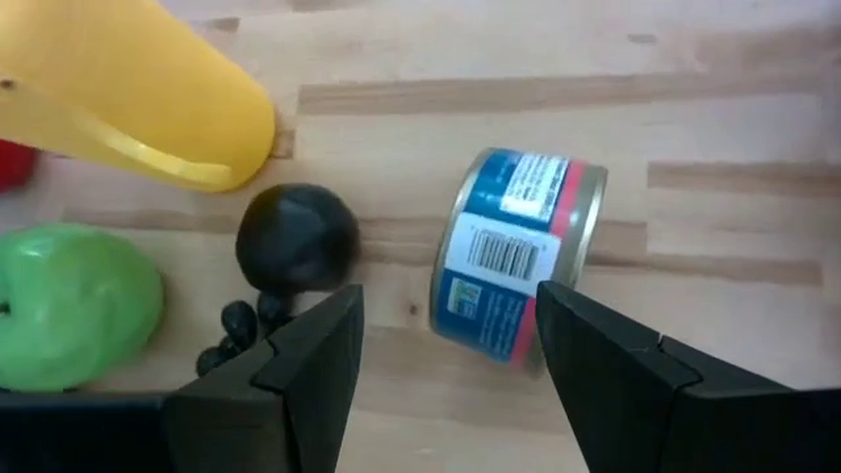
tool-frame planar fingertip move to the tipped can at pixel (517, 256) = 0.02 m right and 0.00 m up.
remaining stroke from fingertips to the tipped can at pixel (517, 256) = 0.03 m.
